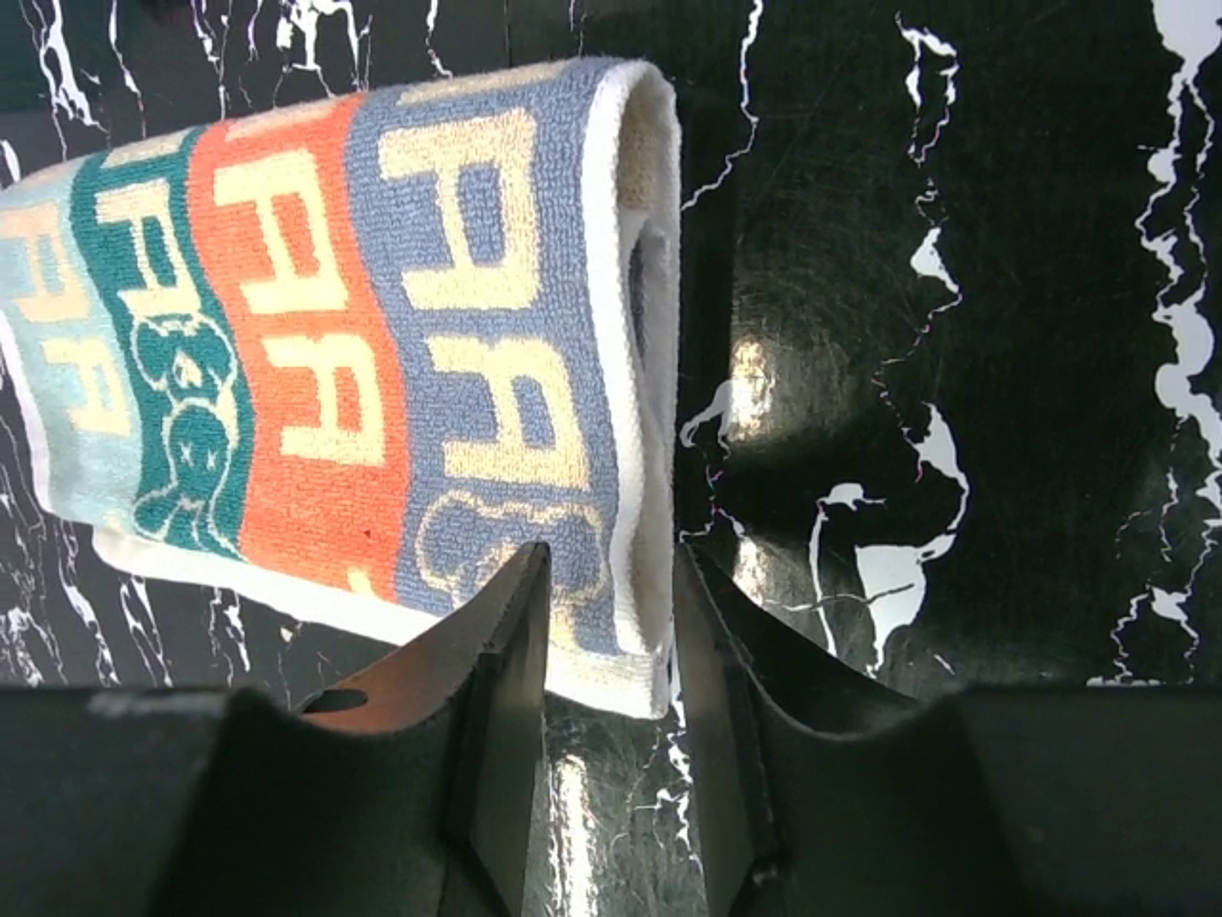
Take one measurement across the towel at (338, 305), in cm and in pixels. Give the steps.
True span ≈ 14.3 cm
Edge pixels: (338, 98), (338, 627)
Span in pixels = 627 − 98 = 529 px
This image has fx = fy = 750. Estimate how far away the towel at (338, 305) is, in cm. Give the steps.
Depth = focal length × true span / span in pixels = 750 × 14.3 / 529 = 20.3 cm
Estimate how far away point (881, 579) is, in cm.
15.0
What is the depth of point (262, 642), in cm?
27.3
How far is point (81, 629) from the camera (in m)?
0.353
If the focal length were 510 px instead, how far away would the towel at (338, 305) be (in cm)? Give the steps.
Depth = focal length × true span / span in pixels = 510 × 14.3 / 529 = 13.8 cm
